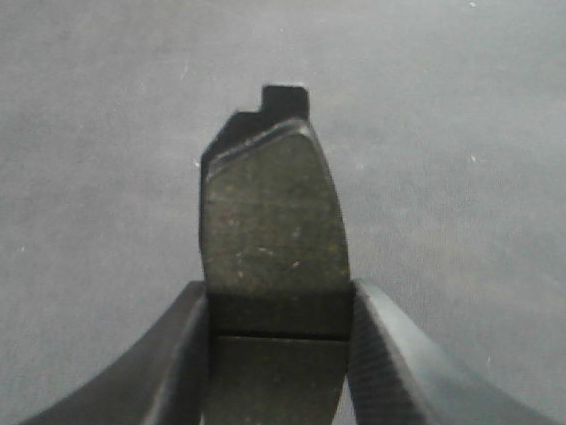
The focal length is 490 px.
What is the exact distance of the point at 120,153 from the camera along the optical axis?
0.463 m

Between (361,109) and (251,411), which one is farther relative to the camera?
(361,109)

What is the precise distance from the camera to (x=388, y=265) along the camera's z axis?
0.395 m

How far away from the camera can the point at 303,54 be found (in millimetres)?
627

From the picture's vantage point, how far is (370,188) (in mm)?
458

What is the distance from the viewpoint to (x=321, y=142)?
500 millimetres

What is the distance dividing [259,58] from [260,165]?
1.727 feet

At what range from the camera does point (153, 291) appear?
0.361 meters

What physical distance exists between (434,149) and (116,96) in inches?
13.31

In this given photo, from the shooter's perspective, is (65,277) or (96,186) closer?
(65,277)

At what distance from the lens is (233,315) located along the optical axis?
122 mm

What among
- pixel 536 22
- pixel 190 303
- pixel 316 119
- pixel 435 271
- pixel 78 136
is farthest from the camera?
pixel 536 22

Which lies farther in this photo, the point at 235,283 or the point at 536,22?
the point at 536,22

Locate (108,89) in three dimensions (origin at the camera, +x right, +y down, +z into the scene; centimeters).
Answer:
(-18.9, -13.3, 53.5)

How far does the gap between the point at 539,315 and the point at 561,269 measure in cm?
5.7

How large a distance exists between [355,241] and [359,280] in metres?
0.286

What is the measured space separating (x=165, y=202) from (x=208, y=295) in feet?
1.036

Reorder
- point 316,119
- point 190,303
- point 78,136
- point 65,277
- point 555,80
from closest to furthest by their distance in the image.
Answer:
1. point 190,303
2. point 65,277
3. point 78,136
4. point 316,119
5. point 555,80

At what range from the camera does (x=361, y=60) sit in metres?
0.628

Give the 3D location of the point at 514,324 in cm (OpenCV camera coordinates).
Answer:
(16.8, 8.1, 36.8)

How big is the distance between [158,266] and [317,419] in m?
0.263

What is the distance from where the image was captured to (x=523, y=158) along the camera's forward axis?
1.669ft

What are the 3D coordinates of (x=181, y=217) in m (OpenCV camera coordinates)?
(-0.085, 0.004, 0.413)
